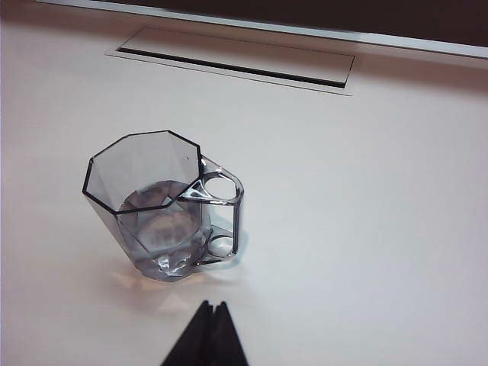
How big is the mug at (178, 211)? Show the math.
Actual span ≈ 12.0 cm
Opposite edges: (125, 136), (214, 262)
Span in the image = √((214 − 125)² + (262 − 136)²) = 154 px
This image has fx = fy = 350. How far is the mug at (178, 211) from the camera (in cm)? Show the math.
Depth = focal length × actual span / span in the image = 350 × 12.0 / 154 = 27.3 cm
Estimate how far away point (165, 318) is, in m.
0.268
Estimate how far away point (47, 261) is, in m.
0.305
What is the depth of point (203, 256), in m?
0.285
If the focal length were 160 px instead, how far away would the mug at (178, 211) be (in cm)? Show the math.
Depth = focal length × actual span / span in the image = 160 × 12.0 / 154 = 12.5 cm
